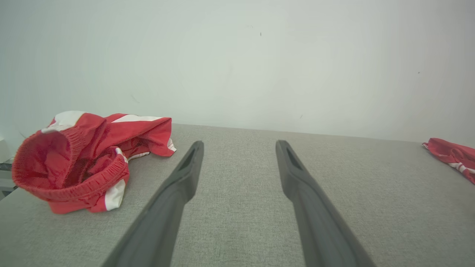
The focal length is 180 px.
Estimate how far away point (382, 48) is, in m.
0.550
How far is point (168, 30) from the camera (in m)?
0.512
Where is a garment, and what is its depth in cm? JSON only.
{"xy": [69, 168], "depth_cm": 20.0}
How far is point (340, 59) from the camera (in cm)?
56.2
